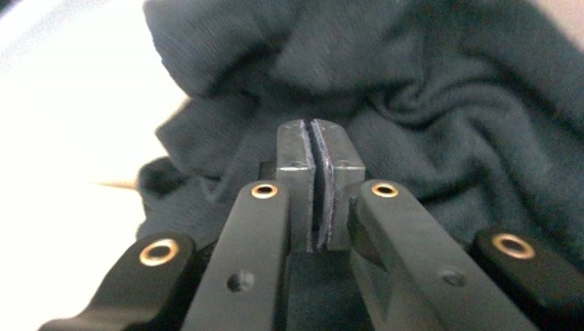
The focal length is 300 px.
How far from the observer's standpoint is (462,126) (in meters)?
0.085

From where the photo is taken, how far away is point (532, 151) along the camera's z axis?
2.96 inches

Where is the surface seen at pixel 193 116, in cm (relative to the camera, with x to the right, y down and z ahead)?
(-3.6, -1.8, 11.0)

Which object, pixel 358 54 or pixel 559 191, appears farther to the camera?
pixel 358 54

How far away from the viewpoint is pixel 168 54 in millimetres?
87

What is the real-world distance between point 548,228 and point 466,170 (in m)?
0.024

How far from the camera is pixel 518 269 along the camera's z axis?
5.6 centimetres

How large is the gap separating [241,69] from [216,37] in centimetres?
1.4

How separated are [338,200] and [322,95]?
0.038 meters

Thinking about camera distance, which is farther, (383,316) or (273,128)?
(273,128)

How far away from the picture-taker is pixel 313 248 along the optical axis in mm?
93

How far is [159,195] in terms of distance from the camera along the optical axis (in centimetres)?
13.0

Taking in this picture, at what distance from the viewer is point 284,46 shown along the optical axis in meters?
0.098

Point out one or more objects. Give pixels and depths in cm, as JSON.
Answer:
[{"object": "dark cloth", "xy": [441, 117], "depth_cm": 9.1}]

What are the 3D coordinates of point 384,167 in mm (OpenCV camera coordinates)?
(28, 0, 91)

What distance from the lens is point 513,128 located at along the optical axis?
7.8cm
